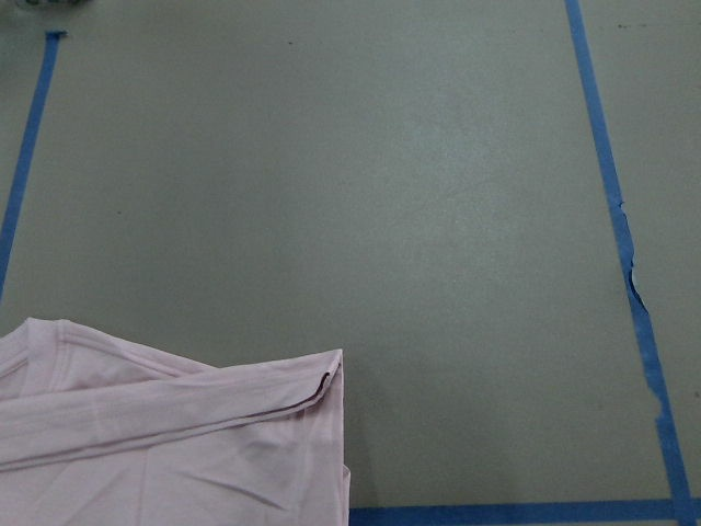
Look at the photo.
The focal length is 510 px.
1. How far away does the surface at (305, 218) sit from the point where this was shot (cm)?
33.3
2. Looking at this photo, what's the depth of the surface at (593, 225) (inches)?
12.7
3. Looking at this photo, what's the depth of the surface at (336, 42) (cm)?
38.5
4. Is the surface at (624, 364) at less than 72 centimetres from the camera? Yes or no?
Yes
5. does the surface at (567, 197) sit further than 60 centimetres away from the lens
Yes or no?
No
